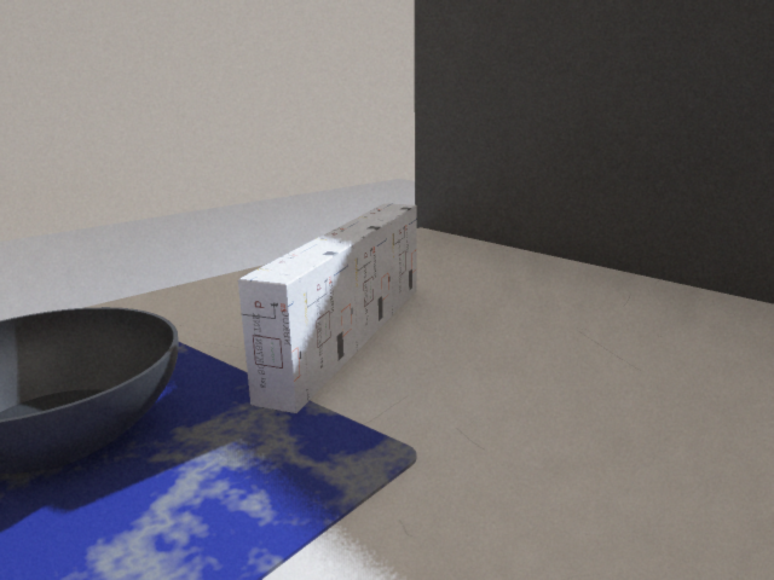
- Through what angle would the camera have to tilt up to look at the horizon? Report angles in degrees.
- 19°
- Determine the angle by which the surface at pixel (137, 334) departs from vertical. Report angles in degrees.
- 22°
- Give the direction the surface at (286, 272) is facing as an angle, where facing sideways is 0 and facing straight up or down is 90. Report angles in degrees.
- 90°
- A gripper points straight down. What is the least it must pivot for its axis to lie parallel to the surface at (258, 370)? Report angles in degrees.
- 0°
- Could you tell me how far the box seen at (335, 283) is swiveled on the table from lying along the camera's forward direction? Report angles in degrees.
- 21°
